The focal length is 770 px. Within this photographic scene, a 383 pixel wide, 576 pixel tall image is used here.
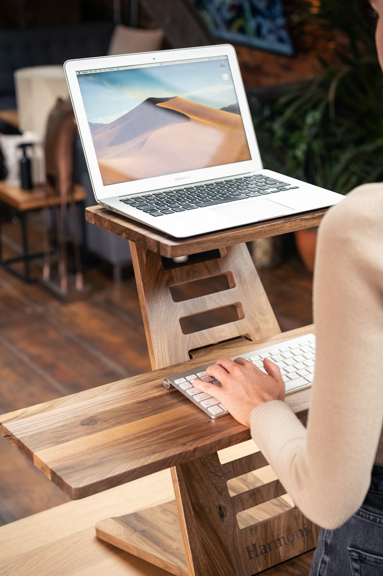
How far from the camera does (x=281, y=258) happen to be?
4243 millimetres

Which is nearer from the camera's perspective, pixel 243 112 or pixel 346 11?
pixel 243 112

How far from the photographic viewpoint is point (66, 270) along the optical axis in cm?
422

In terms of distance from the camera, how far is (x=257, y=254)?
4.17 metres

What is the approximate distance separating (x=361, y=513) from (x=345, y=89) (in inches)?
124

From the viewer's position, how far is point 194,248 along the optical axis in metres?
1.12

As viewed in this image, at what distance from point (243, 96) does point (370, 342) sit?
2.58 ft

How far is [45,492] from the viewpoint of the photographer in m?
2.43

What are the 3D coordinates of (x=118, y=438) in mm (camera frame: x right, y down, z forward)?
(-102, 208, 1069)

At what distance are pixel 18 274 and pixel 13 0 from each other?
14.7ft

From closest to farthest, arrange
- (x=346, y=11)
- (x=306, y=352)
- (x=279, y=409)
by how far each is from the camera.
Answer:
(x=279, y=409)
(x=306, y=352)
(x=346, y=11)

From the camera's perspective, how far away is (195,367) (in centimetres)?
127

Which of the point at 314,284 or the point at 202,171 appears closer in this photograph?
the point at 314,284

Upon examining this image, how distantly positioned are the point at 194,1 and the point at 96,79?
4573 mm

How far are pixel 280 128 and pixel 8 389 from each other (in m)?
1.87

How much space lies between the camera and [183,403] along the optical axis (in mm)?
1176

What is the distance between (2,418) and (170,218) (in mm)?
388

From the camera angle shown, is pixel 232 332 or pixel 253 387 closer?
pixel 253 387

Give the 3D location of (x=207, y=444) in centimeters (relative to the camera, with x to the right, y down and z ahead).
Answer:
(2, 21, 104)

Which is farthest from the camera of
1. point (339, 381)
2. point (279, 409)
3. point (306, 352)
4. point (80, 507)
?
point (80, 507)

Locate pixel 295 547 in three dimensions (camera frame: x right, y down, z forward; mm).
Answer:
(215, 535, 1577)

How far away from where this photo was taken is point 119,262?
398 centimetres

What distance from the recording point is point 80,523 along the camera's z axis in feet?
6.45
